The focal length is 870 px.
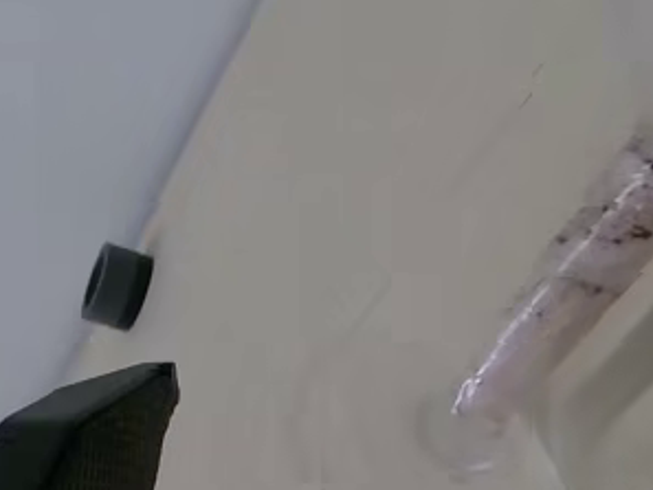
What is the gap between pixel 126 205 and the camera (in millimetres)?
749

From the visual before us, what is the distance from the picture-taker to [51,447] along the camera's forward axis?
0.235 feet

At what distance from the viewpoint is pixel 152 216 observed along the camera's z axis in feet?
2.298

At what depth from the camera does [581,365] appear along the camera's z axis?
189mm
